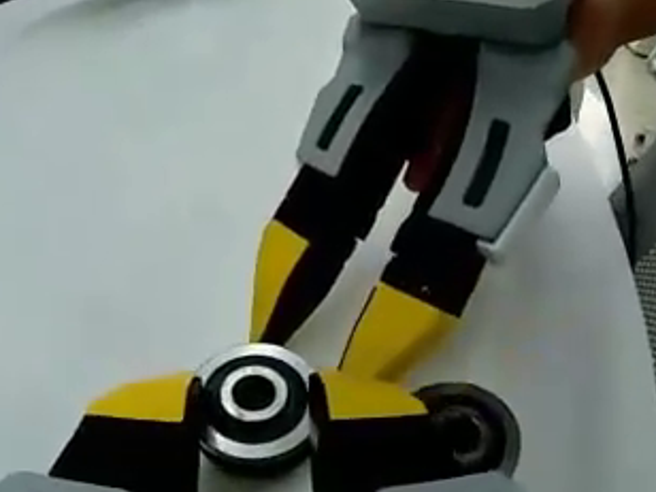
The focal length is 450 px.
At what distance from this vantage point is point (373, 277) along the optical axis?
19.4 cm

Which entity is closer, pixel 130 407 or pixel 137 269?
pixel 130 407

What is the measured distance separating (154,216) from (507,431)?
18.7 centimetres

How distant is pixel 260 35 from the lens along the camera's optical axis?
17.97 inches

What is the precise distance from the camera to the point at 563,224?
0.225 metres

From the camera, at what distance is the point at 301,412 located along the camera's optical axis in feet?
0.420

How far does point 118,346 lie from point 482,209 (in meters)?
0.137

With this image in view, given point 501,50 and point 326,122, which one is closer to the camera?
point 501,50

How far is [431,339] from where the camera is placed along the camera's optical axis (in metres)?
0.127

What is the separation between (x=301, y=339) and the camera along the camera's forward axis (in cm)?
16.9

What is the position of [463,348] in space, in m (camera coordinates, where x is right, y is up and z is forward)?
(0.053, -0.041, 0.168)

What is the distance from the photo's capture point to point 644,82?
2866 millimetres

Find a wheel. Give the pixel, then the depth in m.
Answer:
(256, 414), 0.124 m

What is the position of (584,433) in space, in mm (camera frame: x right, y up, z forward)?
(95, -72, 136)

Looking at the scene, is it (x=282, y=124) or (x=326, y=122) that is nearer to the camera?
(x=326, y=122)

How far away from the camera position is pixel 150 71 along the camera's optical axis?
37.2 cm

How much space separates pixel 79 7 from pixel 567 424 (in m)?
0.876

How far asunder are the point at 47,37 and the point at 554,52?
63.6cm
